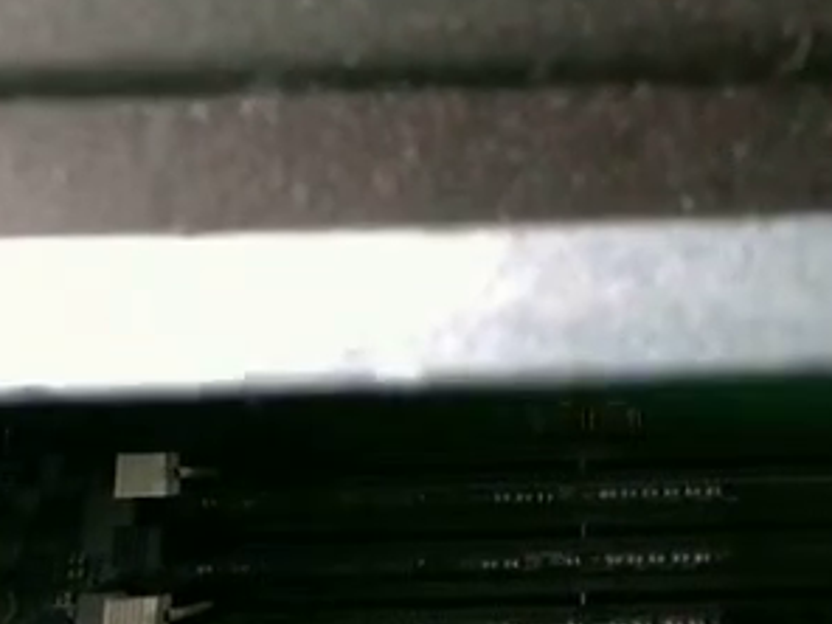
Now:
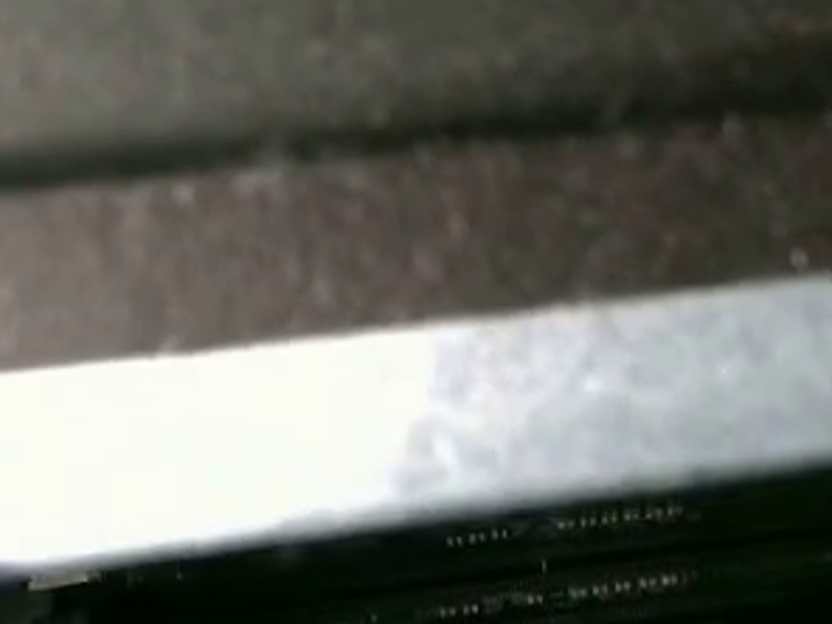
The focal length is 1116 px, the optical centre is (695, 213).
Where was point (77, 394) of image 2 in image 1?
[101, 259]
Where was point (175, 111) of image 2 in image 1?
[194, 44]
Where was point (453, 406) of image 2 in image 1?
[395, 299]
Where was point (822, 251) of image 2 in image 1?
[706, 199]
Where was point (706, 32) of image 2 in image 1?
[623, 11]
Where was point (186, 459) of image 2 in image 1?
[178, 317]
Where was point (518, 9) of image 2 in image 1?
out of view
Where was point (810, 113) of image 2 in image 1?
[710, 85]
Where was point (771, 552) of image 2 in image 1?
[803, 541]
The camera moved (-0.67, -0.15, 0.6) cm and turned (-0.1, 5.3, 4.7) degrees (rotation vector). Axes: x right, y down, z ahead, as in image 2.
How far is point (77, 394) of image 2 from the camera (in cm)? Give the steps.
Same point in image 1: (101, 259)
Lens distortion: small
Corrected for the turn = (101, 259) rotated by (0.1, -5.3, -4.7) degrees = (-32, 315)
Shift in x = -32 - 77 = -109 px
Pixels from centre = -32 - 695 = -727 px
Depth = (focal length * move right - pixels from centre * move ahead) / shift = (1116 * (-0.67) - (-727) * 0.6) / (-109) = (-747.72 - (-436.2)) / (-109) = -311.52 / (-109) = 2.9 cm
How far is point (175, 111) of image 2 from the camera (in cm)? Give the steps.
Same point in image 1: (194, 44)
Lens distortion: small
Corrected for the turn = (194, 44) rotated by (0.1, -5.3, -4.7) degrees = (51, 82)
Shift in x = 51 - 175 = -124 px
Pixels from centre = 51 - 695 = -644 px
Depth = (focal length * move right - pixels from centre * move ahead) / shift = (1116 * (-0.67) - (-644) * 0.6) / (-124) = (-747.72 - (-386.4)) / (-124) = -361.32 / (-124) = 2.9 cm
